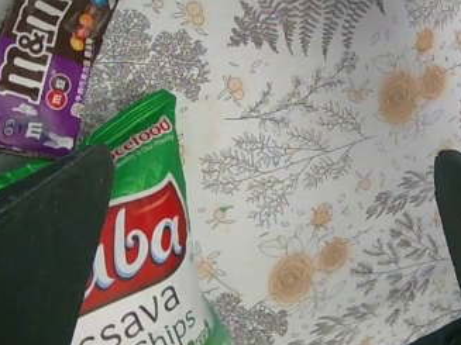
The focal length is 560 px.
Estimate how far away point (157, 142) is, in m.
0.32
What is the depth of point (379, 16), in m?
0.45
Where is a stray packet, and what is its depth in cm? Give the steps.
Position in the image: (28, 109)
Edge pixels: (0, 31), (91, 63)
Span in the image = sqrt((91 - 0)^2 + (63 - 31)^2) = 96 px
Real span: about 5.2 cm
Depth = focal length * real span / span in the image = 560 * 5.2 / 96 = 30.3 cm
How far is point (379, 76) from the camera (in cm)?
45.6
